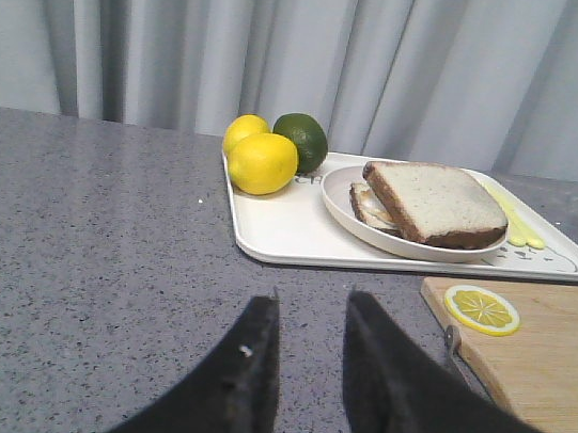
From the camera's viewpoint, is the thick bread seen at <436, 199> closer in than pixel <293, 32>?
yep
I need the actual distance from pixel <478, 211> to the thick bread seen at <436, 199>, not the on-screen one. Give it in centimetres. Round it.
Close to 5cm.
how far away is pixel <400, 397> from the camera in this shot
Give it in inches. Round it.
It's 3in away.
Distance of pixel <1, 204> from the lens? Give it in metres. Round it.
I'd say 0.46m.
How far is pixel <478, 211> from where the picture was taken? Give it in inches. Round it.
The camera is 21in from pixel <478, 211>.
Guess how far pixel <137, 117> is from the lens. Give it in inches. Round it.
Somewhere near 27in.
